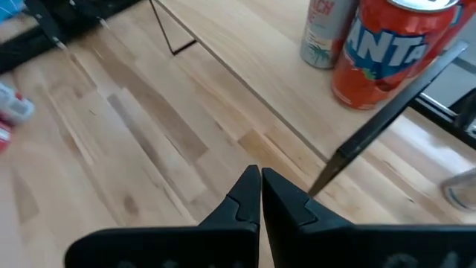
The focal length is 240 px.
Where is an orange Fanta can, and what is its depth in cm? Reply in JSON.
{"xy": [399, 27], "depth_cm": 17.0}
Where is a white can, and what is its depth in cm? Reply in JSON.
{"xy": [17, 107], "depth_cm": 43.9}
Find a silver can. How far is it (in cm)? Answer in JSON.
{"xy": [331, 13], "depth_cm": 22.7}
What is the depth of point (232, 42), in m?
0.32
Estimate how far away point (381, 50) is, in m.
0.19
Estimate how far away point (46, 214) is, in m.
0.38
